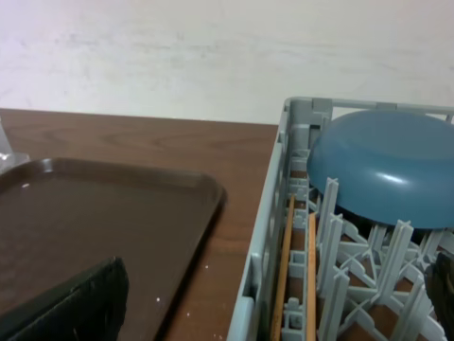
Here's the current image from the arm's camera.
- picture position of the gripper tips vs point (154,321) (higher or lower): higher
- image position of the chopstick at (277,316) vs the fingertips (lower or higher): lower
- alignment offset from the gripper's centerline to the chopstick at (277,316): right: 0.3cm, then down: 13.4cm
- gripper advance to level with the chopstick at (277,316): 9.8cm
